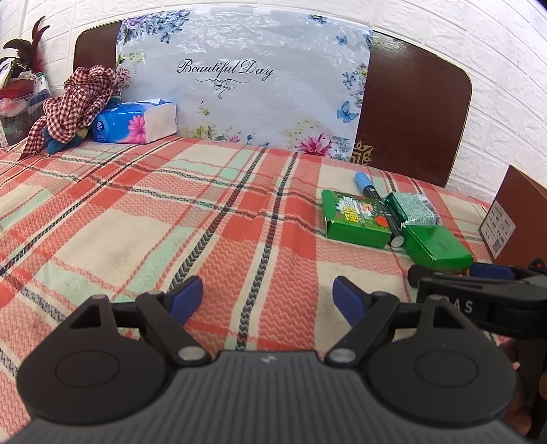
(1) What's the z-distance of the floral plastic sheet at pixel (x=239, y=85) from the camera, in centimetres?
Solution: Depth: 38.4 cm.
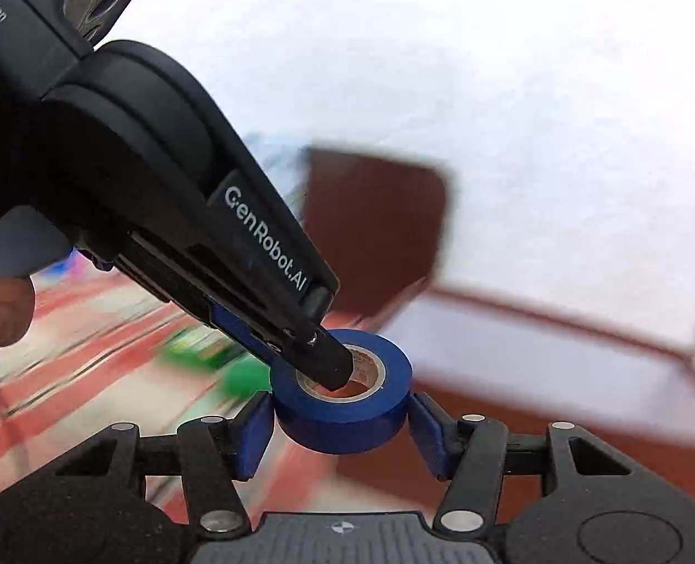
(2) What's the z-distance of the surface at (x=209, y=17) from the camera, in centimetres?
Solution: Depth: 55.3 cm.
